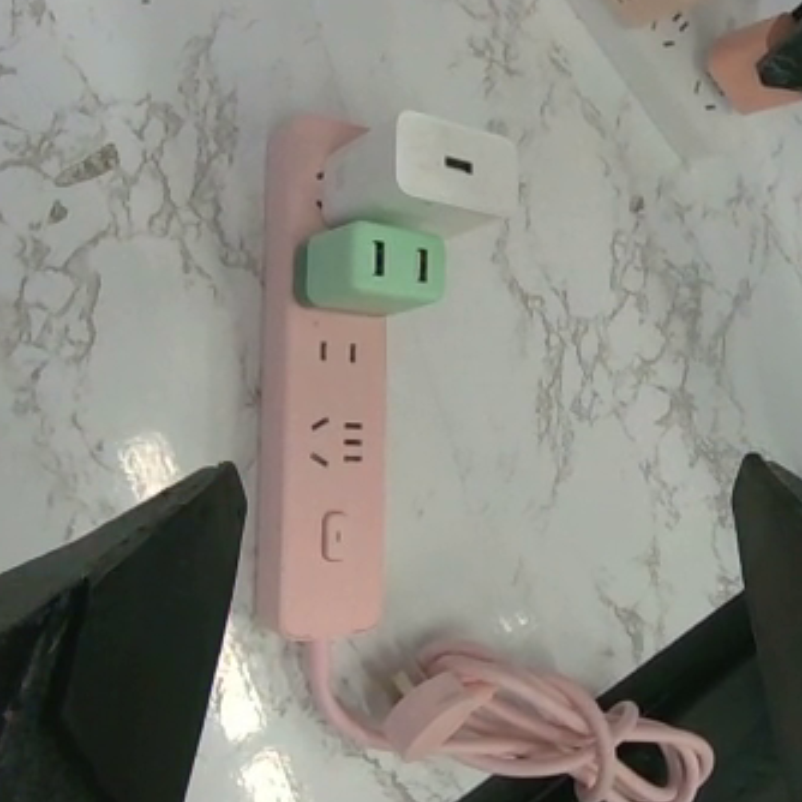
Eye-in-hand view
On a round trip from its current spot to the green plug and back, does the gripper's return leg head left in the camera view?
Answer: No.
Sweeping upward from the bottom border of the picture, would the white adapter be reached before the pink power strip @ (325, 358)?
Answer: No.
